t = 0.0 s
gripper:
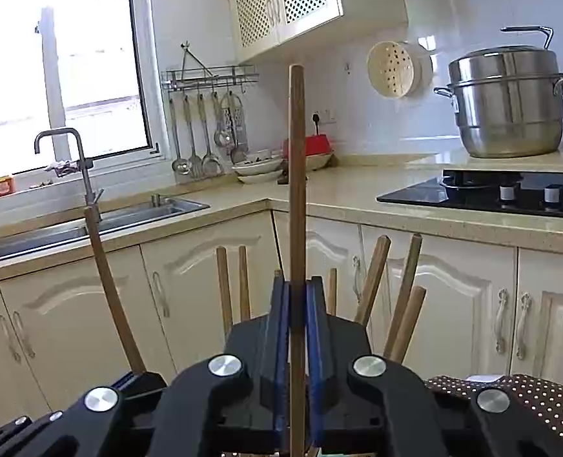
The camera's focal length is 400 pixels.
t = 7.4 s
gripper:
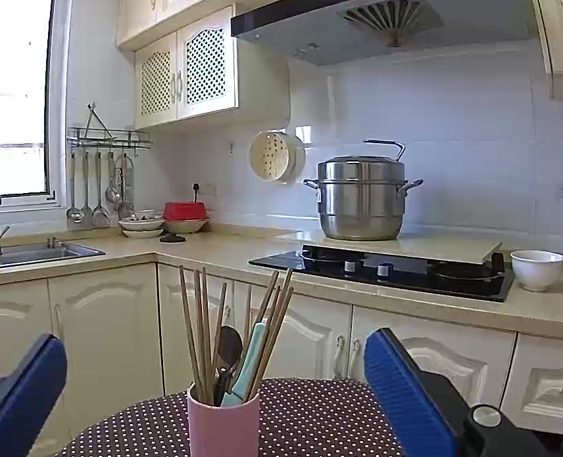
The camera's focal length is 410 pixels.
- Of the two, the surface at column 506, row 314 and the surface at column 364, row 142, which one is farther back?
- the surface at column 364, row 142
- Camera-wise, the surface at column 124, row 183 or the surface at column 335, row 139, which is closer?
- the surface at column 335, row 139
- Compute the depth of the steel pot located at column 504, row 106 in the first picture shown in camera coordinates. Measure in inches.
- 26.7 inches
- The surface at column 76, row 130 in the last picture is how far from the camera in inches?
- 63.1 inches
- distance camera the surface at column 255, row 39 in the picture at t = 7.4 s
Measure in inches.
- 45.7 inches
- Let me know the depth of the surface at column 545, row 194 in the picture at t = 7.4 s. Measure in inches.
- 41.9 inches
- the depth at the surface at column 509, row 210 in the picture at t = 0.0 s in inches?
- 23.8 inches
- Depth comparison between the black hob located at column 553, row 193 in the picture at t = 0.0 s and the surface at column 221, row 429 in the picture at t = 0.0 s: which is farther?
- the black hob located at column 553, row 193 in the picture at t = 0.0 s
